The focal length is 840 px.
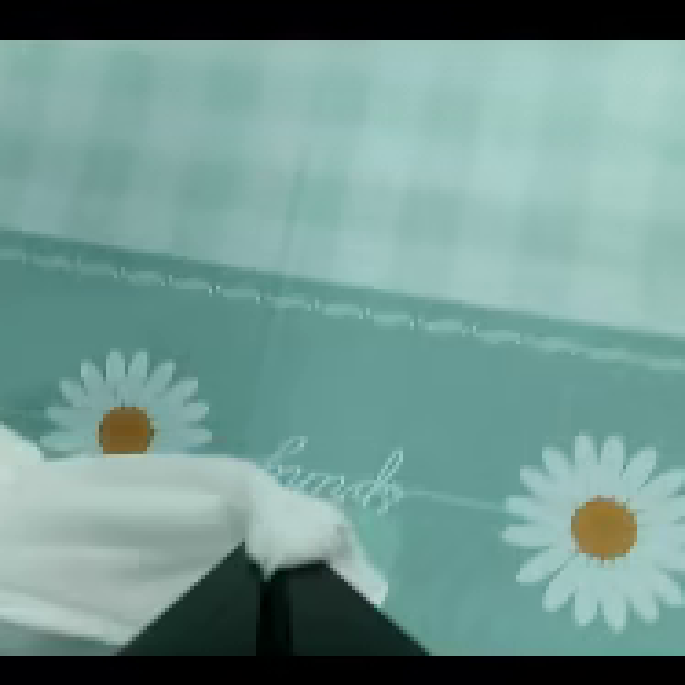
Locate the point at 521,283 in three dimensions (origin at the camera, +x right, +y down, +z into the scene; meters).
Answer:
(0.116, -0.038, 0.565)

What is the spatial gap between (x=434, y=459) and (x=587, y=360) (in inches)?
4.54

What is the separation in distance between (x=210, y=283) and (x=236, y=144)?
102 millimetres

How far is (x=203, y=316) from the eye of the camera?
57.9 cm

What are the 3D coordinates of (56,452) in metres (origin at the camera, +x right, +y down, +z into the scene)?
(-0.198, 0.076, 0.563)

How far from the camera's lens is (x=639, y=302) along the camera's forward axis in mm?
557

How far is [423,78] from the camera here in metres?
0.600

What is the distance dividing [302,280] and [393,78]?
155 mm

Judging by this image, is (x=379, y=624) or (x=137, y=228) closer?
(x=379, y=624)

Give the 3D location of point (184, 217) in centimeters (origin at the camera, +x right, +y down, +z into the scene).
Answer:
(-11.2, -8.8, 59.3)

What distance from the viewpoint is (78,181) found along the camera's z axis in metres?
0.599

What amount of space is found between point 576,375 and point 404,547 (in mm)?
155

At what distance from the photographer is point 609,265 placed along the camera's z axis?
22.15 inches

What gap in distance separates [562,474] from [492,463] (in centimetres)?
4.3

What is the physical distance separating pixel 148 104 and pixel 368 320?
8.92 inches

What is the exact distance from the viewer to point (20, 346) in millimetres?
581

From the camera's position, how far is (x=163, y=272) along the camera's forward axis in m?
0.587

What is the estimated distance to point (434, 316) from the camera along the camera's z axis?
0.564 m

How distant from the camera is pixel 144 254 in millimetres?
590

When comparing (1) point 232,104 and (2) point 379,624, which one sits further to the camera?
(1) point 232,104
